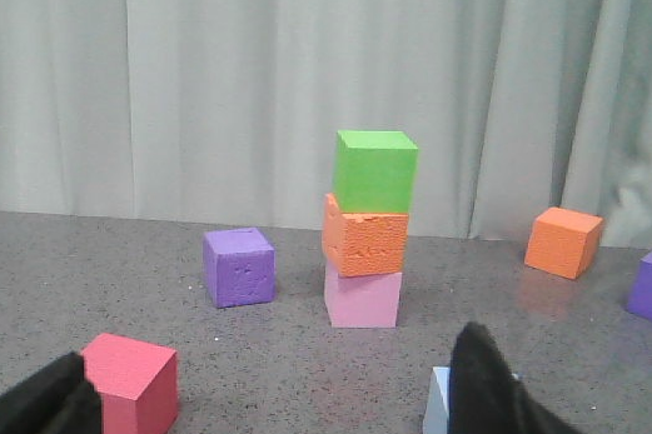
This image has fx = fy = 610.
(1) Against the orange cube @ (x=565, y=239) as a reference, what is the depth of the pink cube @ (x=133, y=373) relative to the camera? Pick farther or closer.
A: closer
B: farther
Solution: A
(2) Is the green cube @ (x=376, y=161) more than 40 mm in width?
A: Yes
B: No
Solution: A
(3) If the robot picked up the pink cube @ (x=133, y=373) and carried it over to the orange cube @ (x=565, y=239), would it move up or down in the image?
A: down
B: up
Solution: B
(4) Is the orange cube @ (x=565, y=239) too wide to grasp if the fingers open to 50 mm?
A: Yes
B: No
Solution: A
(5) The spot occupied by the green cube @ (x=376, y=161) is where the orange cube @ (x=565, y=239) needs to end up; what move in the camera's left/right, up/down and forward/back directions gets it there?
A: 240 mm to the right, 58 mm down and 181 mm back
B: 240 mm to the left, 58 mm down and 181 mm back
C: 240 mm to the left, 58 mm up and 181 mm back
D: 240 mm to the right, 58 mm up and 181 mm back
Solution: C
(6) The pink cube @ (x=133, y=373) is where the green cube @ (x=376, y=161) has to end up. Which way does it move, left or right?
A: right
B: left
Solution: B
